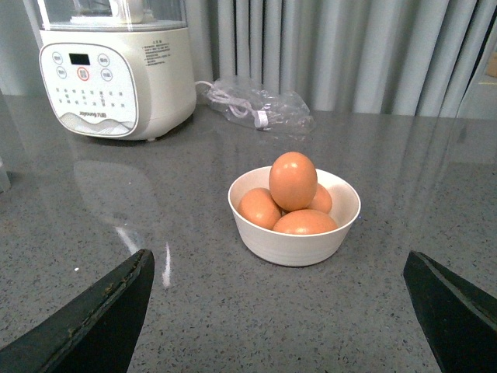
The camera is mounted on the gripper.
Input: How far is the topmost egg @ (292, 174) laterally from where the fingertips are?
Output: Right 27 mm
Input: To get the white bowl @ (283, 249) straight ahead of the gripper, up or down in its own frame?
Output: Down
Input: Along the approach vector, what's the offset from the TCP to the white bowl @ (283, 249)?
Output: ~112 mm
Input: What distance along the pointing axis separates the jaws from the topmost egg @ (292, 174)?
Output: ~150 mm
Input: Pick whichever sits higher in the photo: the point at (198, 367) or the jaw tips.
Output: The jaw tips
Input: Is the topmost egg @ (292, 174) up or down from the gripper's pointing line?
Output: Down
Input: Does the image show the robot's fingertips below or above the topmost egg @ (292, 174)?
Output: Below
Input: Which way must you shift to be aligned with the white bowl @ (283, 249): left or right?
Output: Right
